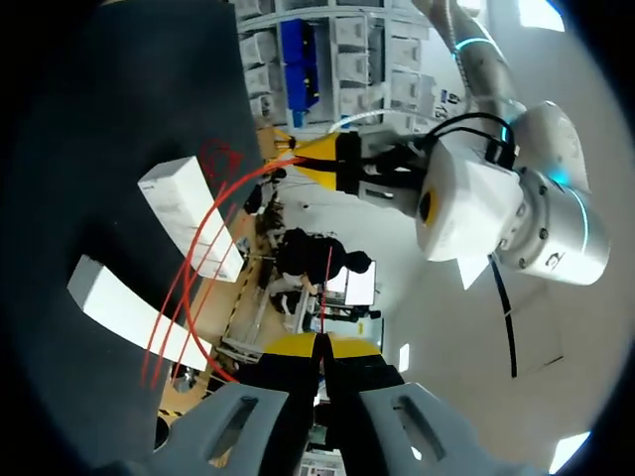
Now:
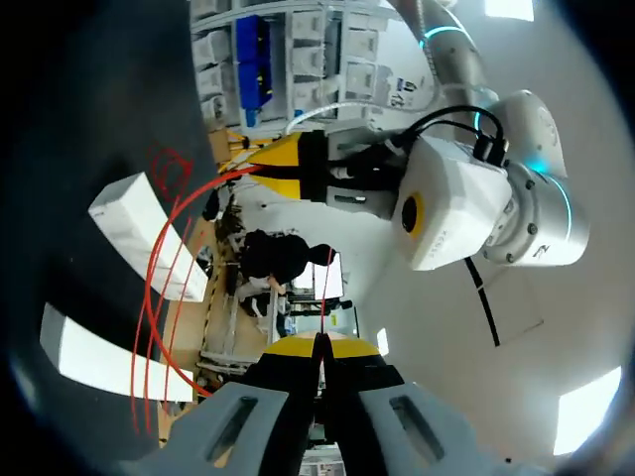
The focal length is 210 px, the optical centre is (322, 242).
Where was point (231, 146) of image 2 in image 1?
[278, 144]
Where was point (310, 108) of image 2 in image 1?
[355, 113]
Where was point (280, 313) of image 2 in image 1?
[308, 313]
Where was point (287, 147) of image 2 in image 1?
[326, 143]
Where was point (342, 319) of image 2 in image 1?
[369, 329]
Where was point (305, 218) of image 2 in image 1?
[345, 223]
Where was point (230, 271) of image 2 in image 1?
[265, 265]
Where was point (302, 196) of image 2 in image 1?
[337, 188]
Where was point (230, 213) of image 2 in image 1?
[272, 209]
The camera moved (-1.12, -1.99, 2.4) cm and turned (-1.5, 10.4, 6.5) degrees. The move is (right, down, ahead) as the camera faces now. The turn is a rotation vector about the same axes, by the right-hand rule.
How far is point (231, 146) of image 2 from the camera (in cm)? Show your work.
In image 1: (278, 144)
Lens distortion: too large to triangulate
Depth ≈ 158.6 cm
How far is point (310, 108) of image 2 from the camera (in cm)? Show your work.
In image 1: (355, 113)
Lens distortion: too large to triangulate
Depth ≈ 143.1 cm
